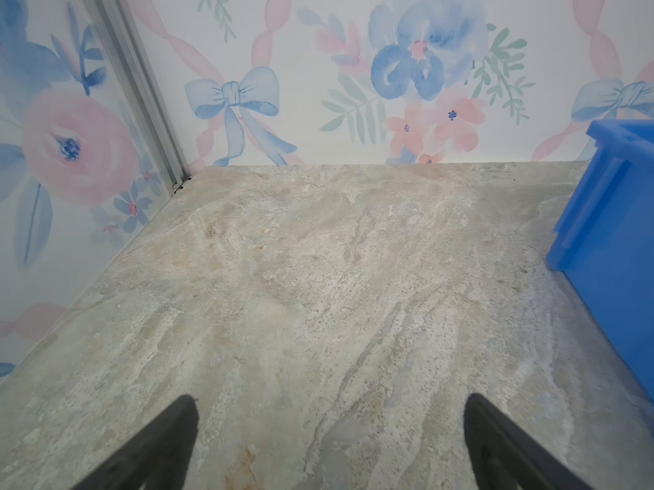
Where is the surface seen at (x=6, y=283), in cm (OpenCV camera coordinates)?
(-30.5, 3.5, 26.6)

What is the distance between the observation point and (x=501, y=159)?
0.45 m

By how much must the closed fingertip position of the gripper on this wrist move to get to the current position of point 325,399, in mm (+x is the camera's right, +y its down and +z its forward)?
(-1, 45, 91)

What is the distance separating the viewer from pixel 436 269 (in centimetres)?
26.7

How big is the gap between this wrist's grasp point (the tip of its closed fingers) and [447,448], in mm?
113

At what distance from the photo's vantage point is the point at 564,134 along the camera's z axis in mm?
423

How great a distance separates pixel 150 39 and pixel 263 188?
249 millimetres

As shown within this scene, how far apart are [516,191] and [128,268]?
0.47 meters

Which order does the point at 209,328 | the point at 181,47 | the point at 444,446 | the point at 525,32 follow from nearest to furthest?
1. the point at 444,446
2. the point at 209,328
3. the point at 525,32
4. the point at 181,47

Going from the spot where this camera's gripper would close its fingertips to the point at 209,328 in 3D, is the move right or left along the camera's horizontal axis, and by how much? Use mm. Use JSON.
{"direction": "left", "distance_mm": 100}

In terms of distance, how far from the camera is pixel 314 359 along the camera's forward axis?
0.674 feet

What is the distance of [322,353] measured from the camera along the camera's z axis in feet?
0.69

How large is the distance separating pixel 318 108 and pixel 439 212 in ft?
0.79

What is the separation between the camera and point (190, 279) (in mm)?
278

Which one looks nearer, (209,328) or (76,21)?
(209,328)

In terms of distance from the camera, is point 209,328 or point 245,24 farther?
point 245,24

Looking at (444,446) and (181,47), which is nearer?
(444,446)

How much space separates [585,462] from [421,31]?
43.8 cm

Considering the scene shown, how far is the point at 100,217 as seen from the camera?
0.36 m

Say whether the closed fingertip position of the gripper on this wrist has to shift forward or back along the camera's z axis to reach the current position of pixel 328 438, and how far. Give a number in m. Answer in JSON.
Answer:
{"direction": "forward", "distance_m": 0.074}

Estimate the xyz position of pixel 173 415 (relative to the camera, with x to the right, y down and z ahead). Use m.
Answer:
(-0.045, 0.047, 0.081)

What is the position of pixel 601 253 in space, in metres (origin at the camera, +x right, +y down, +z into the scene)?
(0.213, 0.007, 0.209)

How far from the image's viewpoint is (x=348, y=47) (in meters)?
0.39

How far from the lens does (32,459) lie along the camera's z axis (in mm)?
169

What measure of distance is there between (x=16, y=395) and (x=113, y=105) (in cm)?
34.1

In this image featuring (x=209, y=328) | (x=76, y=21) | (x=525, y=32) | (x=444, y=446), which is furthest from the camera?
(x=525, y=32)

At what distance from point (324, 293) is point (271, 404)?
0.319ft
